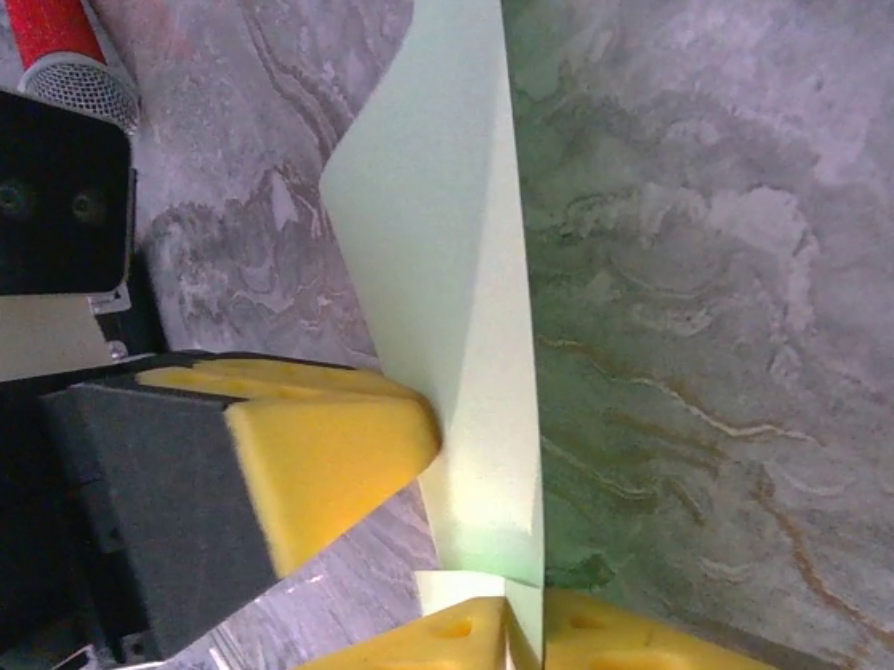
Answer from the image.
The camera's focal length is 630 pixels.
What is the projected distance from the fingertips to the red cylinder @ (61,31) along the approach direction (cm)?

The fingertips would come level with the red cylinder @ (61,31) after a forward move of 31.6 centimetres.

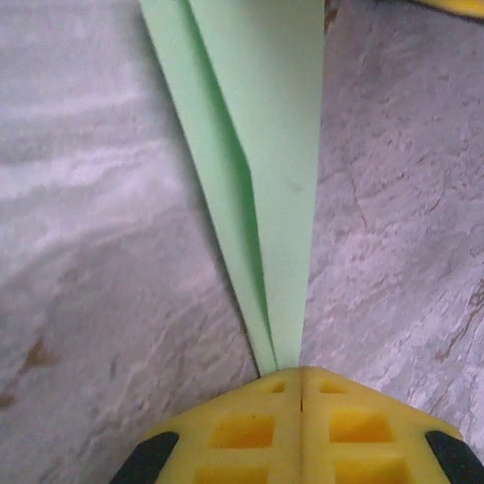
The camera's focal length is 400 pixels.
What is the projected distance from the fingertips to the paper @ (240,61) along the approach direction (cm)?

The fingertips would come level with the paper @ (240,61) after a forward move of 1.0 centimetres.

